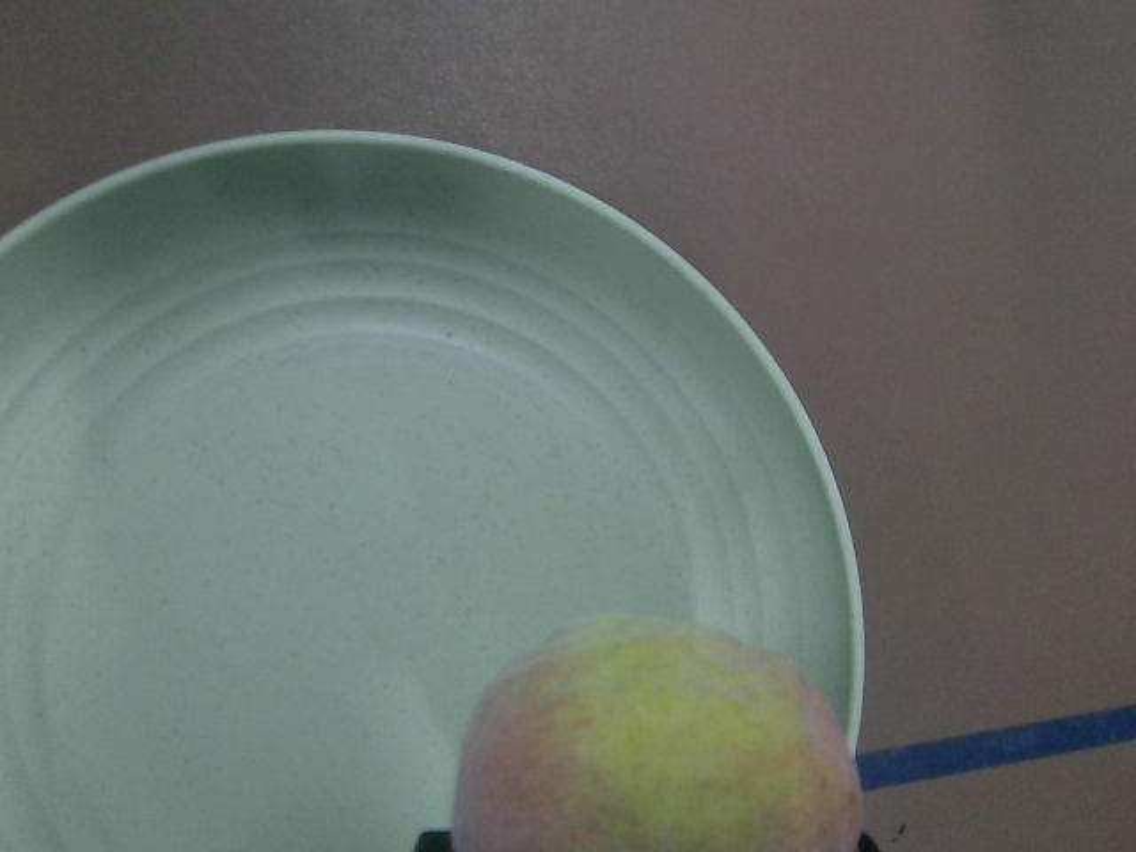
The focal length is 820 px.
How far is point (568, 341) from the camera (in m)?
0.206
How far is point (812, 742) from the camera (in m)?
0.184
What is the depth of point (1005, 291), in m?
0.231
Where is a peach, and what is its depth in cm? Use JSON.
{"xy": [645, 735], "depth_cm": 16.1}
